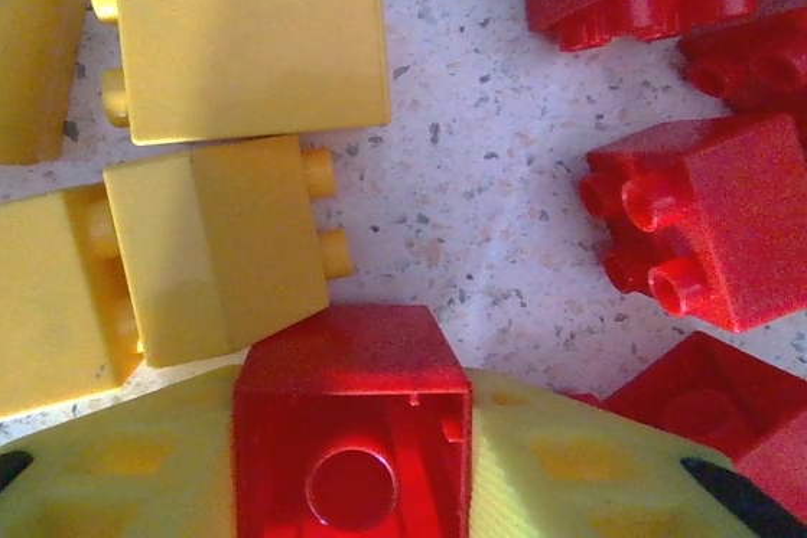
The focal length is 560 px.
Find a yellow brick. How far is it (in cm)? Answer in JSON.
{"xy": [247, 15], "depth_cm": 8.1}
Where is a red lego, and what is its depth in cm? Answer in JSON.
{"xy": [311, 419], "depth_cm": 7.7}
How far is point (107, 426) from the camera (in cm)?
7.0
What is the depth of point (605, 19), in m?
0.10
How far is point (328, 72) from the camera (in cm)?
8.2
